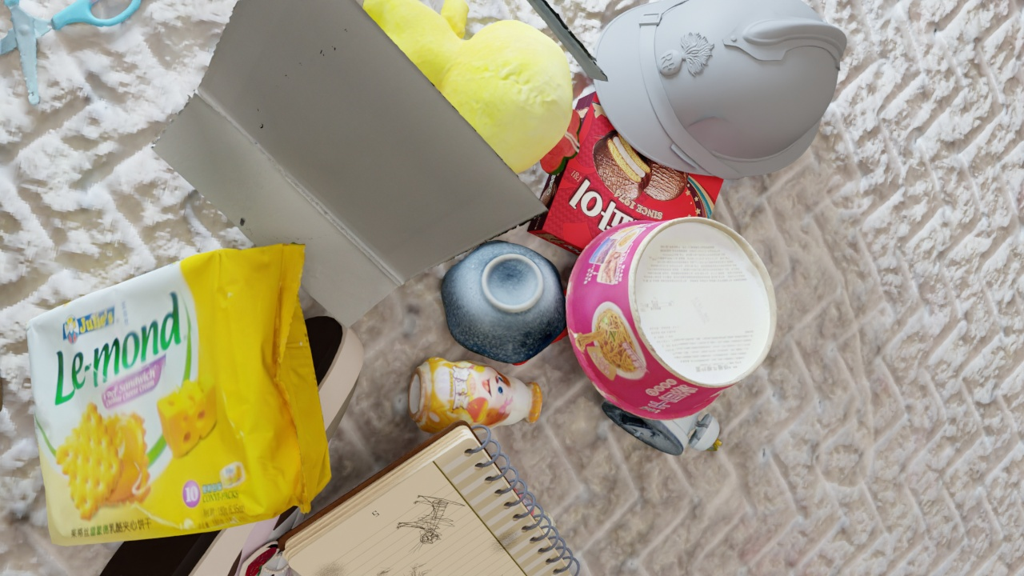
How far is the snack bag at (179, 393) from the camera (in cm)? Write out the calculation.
Edges: (34, 412), (316, 378)
True size ≈ 18.1 cm
Apparent size = sqrt((316 - 34)^2 + (412 - 378)^2) = 284 px
Focal length ≈ 730 px
Depth = focal length * true size / apparent size = 730 * 18.1 / 284 = 46.5 cm
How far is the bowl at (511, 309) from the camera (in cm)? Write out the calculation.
Edges: (442, 301), (565, 302)
True size ≈ 10.2 cm
Apparent size = sqrt((565 - 442)^2 + (302 - 301)^2) = 123 px
Depth = focal length * true size / apparent size = 730 * 10.2 / 123 = 60.5 cm
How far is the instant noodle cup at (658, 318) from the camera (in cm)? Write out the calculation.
Edges: (566, 318), (776, 318)
True size ≈ 17.4 cm
Apparent size = 776 - 566 = 210 px
Depth = focal length * true size / apparent size = 730 * 17.4 / 210 = 60.5 cm
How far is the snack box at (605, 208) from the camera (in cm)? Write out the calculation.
Edges: (569, 161), (708, 217)
True size ≈ 13.8 cm
Apparent size = sqrt((708 - 569)^2 + (217 - 161)^2) = 150 px
Depth = focal length * true size / apparent size = 730 * 13.8 / 150 = 67.2 cm
